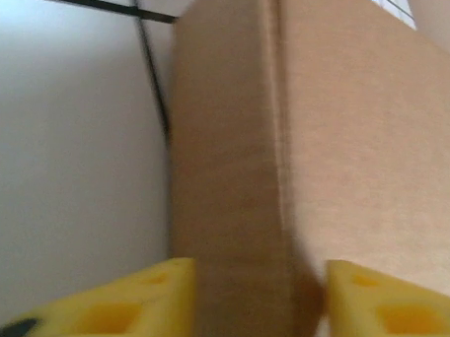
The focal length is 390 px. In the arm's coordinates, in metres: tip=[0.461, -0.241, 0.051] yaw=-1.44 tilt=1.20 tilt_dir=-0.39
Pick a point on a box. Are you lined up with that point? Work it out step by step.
Box: pixel (382, 145)
Spot straight below the gripper: (257, 279)
Offset right in the picture ≈ 0.041 m
Offset up in the picture ≈ 0.045 m
Picture right, in the arm's axes = (cos(yaw), sin(yaw)) = (cos(-1.44), sin(-1.44)) = (0.130, -0.991)
Picture up, in the arm's axes = (-sin(yaw), cos(yaw)) = (0.991, 0.130)
Move = offset right × picture right + offset up × picture up = 0.041 × (0.130, -0.991) + 0.045 × (0.991, 0.130) = (0.050, -0.035) m
New position = tip + move = (0.461, -0.241) + (0.050, -0.035) = (0.511, -0.276) m
Length of the move = √(0.050² + (-0.035)²) = 0.061 m
Lined up (within 0.02 m)? 0.061 ≥ 0.02, so no
